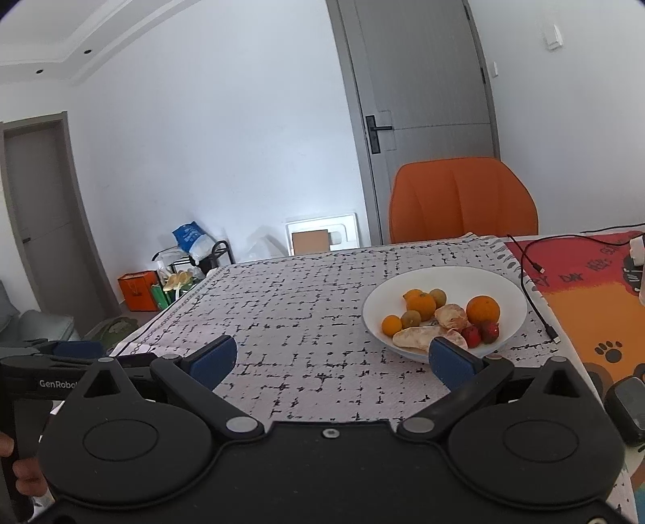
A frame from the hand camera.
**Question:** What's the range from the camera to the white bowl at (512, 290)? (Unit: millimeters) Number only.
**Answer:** 336

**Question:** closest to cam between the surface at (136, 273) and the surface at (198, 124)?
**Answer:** surface at (198, 124)

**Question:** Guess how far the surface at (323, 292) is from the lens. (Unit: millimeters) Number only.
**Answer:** 503

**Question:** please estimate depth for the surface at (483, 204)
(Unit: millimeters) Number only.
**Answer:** 834

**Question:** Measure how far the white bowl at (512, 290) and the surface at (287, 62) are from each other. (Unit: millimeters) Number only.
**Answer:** 1847

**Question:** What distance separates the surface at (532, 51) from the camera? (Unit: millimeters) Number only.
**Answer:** 797

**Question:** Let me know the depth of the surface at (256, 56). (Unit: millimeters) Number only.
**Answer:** 1546

